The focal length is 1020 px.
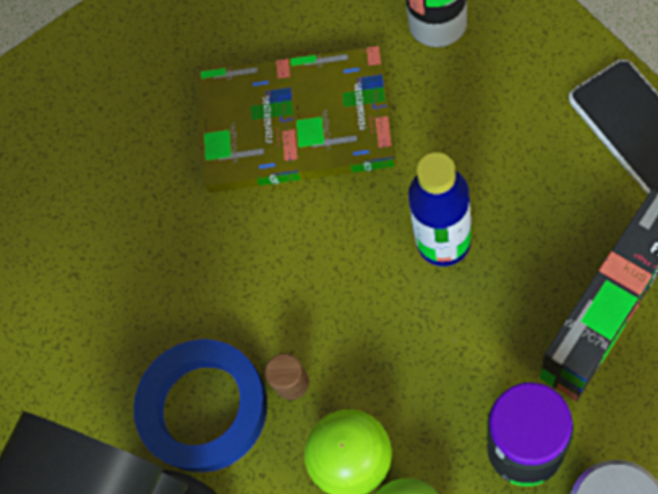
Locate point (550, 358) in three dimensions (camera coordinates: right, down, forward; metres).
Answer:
(0.180, 0.091, 0.816)

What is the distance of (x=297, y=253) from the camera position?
97.1 centimetres

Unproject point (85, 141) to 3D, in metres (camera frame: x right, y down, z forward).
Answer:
(-0.245, -0.106, 1.048)

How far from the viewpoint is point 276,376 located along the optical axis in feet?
2.902

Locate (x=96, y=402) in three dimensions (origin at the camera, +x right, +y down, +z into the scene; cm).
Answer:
(-21.2, 14.2, 94.8)

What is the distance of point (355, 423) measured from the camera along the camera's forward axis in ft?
2.763

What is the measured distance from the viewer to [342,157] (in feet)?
3.221

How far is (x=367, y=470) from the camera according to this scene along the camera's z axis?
831 mm

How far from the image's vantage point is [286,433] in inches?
35.87

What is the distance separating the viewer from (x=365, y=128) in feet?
3.247

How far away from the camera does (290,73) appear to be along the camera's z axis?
1.023 meters

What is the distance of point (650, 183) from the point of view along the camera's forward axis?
0.936 metres
